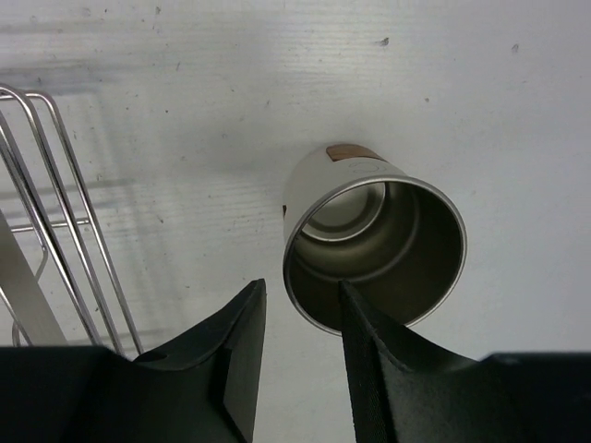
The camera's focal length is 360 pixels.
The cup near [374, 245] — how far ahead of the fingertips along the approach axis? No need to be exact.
5 cm
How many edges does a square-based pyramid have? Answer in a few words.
Eight edges
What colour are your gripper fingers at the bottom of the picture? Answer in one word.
Black
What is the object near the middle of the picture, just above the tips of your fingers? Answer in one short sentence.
It is a metal cup.
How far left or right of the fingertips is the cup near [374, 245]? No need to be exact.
4 cm to the right
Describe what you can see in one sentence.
A metal cup sits on a pale, speckled surface in front of two black gripper fingers, with part of a metal wire rack at the left.
